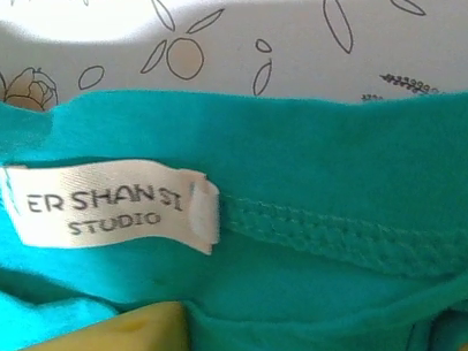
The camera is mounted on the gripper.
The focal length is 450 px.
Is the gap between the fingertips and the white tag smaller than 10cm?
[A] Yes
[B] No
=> [A] Yes
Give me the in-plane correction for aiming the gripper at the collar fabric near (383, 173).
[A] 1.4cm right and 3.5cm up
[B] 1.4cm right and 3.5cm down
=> [A] 1.4cm right and 3.5cm up
